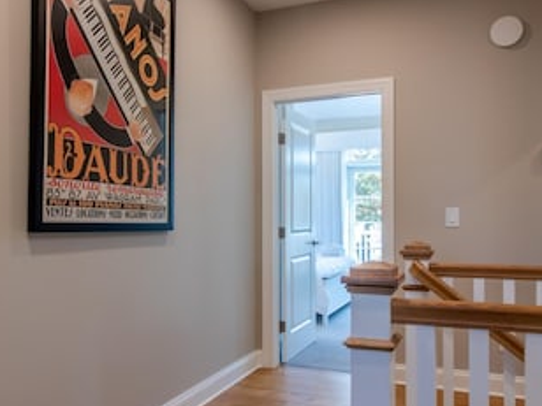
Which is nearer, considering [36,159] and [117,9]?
[36,159]

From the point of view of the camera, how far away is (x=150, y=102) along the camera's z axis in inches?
96.8

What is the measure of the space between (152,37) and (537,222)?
2487 millimetres

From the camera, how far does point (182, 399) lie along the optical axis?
274cm

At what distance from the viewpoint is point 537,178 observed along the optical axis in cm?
315

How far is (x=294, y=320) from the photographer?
4.08m

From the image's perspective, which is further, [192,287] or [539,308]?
[192,287]

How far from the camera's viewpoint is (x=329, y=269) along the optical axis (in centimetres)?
568

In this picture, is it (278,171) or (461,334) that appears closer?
(461,334)

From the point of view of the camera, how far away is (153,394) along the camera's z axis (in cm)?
251

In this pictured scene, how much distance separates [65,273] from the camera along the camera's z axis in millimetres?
1988

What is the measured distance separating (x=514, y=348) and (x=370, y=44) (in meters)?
2.38

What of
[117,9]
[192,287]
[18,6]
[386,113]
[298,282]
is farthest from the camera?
[298,282]

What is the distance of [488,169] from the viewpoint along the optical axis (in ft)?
10.6

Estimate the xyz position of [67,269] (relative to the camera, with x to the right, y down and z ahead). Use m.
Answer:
(-0.84, 0.28, 2.00)

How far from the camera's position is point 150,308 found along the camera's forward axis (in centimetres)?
251

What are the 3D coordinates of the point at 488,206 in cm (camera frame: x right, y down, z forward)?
(137, 3, 323)

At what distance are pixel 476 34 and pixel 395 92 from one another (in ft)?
1.93

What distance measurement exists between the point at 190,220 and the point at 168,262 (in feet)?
1.08

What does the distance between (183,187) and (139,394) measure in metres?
1.13

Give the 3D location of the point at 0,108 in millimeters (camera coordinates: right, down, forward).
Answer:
(-943, -327, 1718)

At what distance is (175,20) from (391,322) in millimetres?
2140

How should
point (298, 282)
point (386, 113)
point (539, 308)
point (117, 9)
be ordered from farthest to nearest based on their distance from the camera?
point (298, 282), point (386, 113), point (117, 9), point (539, 308)
